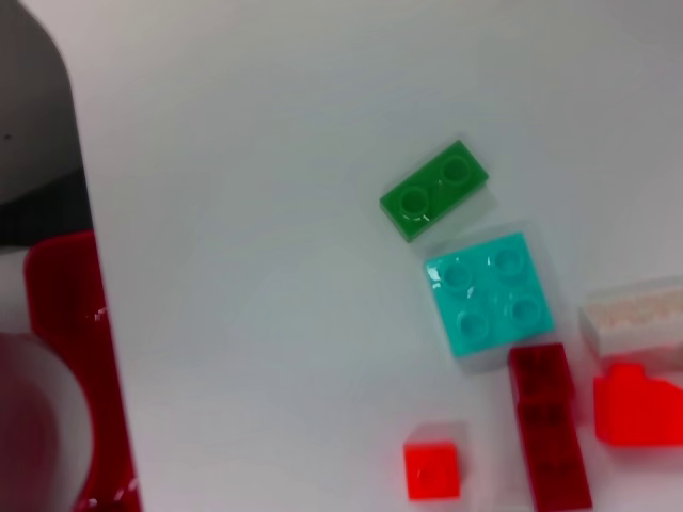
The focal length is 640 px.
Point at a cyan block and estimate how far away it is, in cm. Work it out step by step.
Location: (487, 288)
Endpoints: (472, 245), (505, 344)
Size in pixels = √((505 − 472)² + (344 − 245)²) = 104 px
Actual size ≈ 3.1 cm
Distance = focal length × actual size ÷ size in pixels = 640 × 3.1 ÷ 104 = 19.1 cm
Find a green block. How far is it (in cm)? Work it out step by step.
Location: (438, 187)
Endpoints: (393, 221), (474, 159)
Size in pixels = √((474 − 393)² + (221 − 159)²) = 102 px
Actual size ≈ 3.1 cm
Distance = focal length × actual size ÷ size in pixels = 640 × 3.1 ÷ 102 = 19.5 cm
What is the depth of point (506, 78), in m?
0.211
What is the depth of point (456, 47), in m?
0.213
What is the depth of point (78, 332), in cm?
69.1
